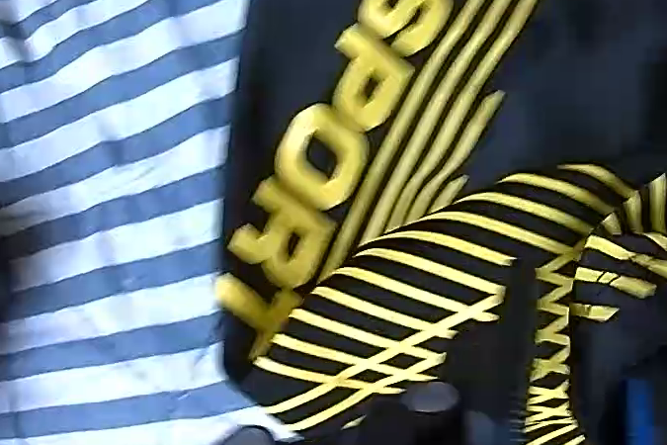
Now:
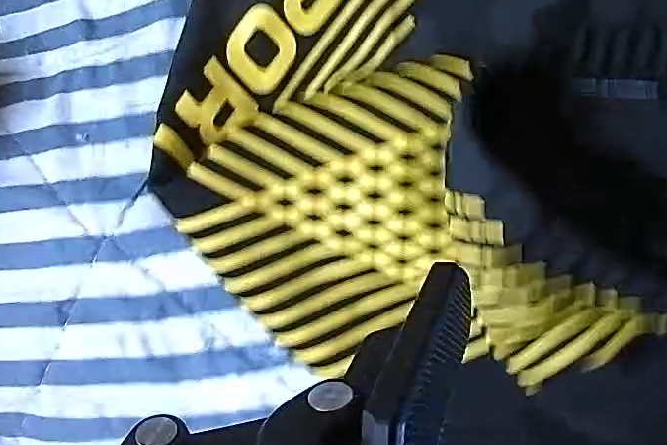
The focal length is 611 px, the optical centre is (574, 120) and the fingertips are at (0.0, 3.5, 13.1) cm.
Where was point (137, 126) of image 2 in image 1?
[192, 263]
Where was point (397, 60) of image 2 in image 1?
[488, 151]
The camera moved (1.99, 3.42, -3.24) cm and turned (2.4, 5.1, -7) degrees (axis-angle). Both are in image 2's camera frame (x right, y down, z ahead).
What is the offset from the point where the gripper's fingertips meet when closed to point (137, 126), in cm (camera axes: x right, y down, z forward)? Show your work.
In image 1: (192, 263)
Lens distortion: too large to triangulate
Depth: about 18.2 cm
Right of the camera: about -16.0 cm
Down from the camera: about 0.2 cm
From the fingertips = (right, down, depth) - fingertips = (-16.0, 0.2, 18.2) - (0.0, 3.5, 13.1) = (-16.0, -3.3, 5.1) cm
Between the fingers? no
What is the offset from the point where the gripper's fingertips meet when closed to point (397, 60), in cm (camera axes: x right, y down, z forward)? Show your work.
In image 1: (488, 151)
Lens distortion: small
Without the rotation = (488, 151) rotated by (-2.4, -5.1, 7) degrees = (427, 163)
Disparity in y = 163 - 60 = 103 px
Pixels from centre = 163 - 120 = 43 px
Depth = (focal length * move down - pixels from centre * move ahead) / disparity = (611 * 3.42 - 43 * (-3.24)) / 103 = (2089.62 - (-139.32)) / 103 = 2228.94 / 103 = 21.6 cm
Right of the camera: about -6.5 cm
Down from the camera: about -2.2 cm
From the fingertips = (right, down, depth) - fingertips = (-6.5, -2.2, 21.6) - (0.0, 3.5, 13.1) = (-6.5, -5.7, 8.5) cm
Between the fingers? no
